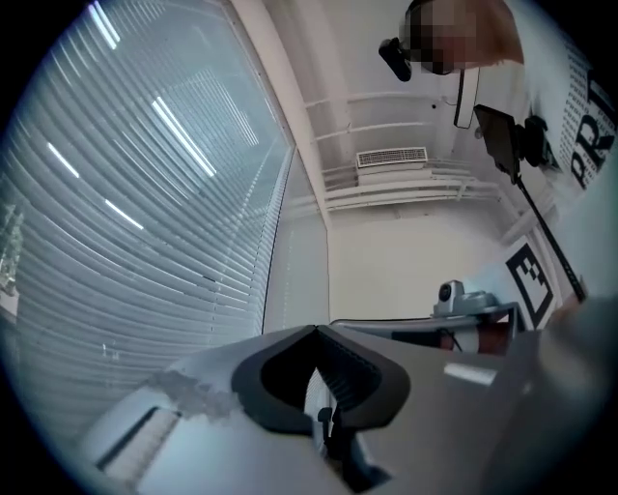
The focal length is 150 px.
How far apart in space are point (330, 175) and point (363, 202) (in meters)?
0.685

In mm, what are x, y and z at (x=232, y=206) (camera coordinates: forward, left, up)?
(359, 214, 109)

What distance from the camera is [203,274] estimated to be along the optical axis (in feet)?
0.839

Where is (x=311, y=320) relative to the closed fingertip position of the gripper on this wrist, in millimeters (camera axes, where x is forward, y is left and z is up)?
(768, 8, -425)

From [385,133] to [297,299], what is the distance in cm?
238.9

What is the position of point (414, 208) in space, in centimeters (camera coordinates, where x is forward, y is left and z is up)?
(209.0, -172.2, 63.6)

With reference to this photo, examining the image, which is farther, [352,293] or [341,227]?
[341,227]

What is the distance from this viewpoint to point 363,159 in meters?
1.554

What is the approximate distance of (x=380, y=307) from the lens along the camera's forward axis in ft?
4.914

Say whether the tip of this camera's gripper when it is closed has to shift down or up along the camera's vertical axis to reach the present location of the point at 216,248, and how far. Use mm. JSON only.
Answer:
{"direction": "up", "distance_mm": 48}

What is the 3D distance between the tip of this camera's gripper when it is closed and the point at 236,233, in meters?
0.344

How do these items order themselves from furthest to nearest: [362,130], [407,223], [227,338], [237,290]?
[407,223] → [362,130] → [237,290] → [227,338]

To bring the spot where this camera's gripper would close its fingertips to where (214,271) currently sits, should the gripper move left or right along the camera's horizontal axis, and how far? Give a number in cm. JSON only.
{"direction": "left", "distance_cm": 22.2}

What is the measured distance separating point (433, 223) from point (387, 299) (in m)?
1.442

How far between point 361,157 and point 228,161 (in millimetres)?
1696

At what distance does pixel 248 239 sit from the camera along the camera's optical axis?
0.417 metres

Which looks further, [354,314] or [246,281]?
[354,314]

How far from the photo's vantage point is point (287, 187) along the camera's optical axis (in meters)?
0.726

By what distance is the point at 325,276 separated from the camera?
1491mm

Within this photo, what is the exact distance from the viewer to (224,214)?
1.085ft

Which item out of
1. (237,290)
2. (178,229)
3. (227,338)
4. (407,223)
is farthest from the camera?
(407,223)

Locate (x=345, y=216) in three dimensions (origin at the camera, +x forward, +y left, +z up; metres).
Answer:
(2.288, -0.546, 0.491)

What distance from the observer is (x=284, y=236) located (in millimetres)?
655

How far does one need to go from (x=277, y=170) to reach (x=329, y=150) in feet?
5.654

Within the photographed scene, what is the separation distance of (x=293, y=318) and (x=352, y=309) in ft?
3.750

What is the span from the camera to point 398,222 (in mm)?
2022

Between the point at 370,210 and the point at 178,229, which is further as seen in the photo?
the point at 370,210
